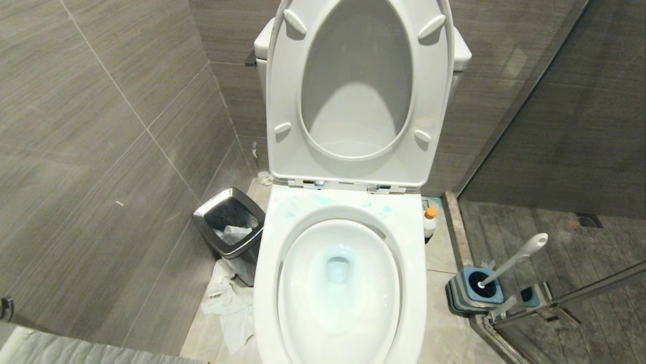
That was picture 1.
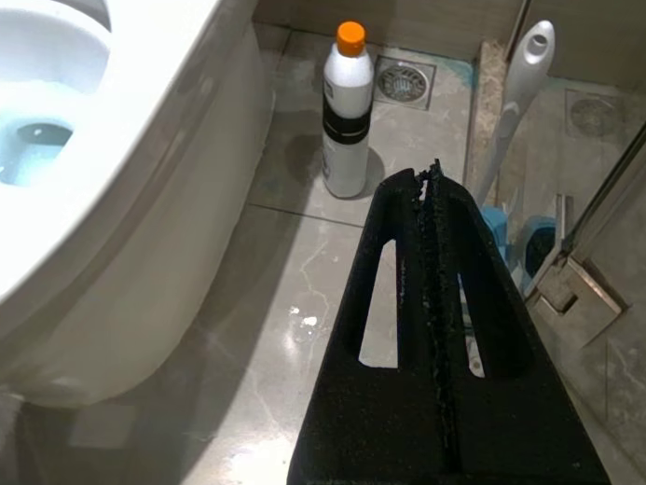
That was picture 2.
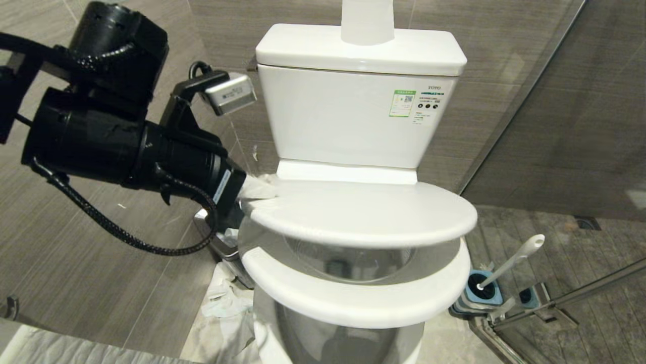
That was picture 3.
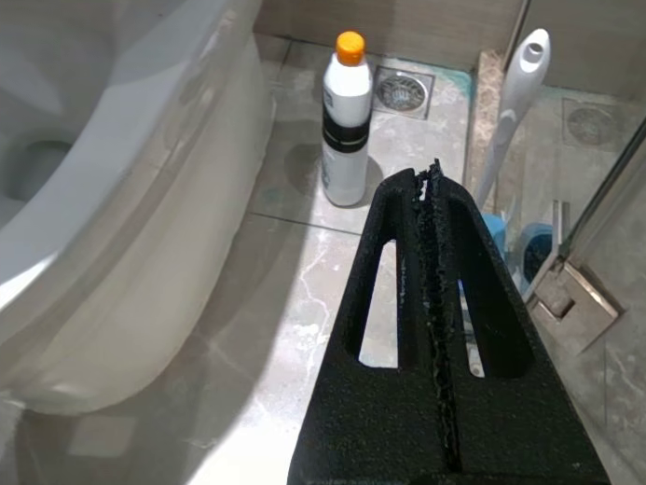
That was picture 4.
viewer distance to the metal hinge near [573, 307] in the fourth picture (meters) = 0.459
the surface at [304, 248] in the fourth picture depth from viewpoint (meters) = 0.812
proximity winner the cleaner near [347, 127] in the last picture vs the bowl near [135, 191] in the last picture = bowl
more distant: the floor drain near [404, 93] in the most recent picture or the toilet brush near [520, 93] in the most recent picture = floor drain
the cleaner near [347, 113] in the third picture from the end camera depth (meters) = 0.691
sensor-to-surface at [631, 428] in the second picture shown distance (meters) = 0.664
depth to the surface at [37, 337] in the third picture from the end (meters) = 0.432
